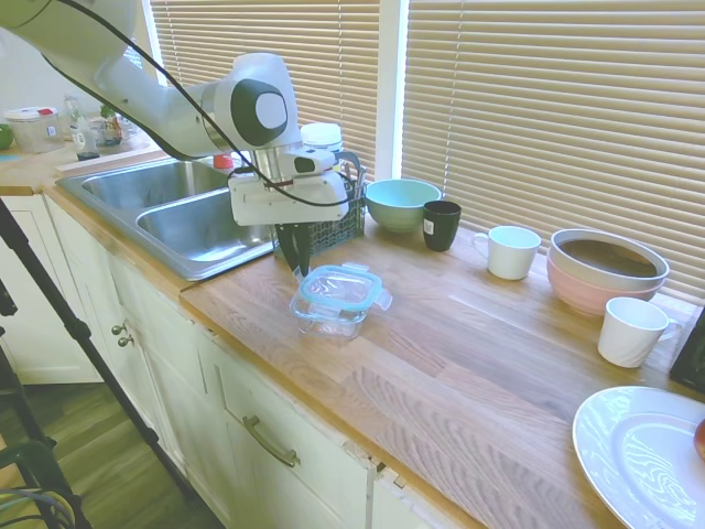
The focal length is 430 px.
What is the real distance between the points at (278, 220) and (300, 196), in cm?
6.1
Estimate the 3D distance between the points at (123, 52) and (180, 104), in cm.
15.4
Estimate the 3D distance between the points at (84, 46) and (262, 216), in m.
0.37
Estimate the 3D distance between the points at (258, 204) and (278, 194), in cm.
4.2
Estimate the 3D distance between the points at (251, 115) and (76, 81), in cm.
18.8
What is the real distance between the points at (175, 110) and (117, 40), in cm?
18.4
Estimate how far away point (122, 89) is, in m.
0.50
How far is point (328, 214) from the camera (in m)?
0.67
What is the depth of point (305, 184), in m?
0.66
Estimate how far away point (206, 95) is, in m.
0.55
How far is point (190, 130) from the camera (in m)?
0.56
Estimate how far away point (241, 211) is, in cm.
72.6
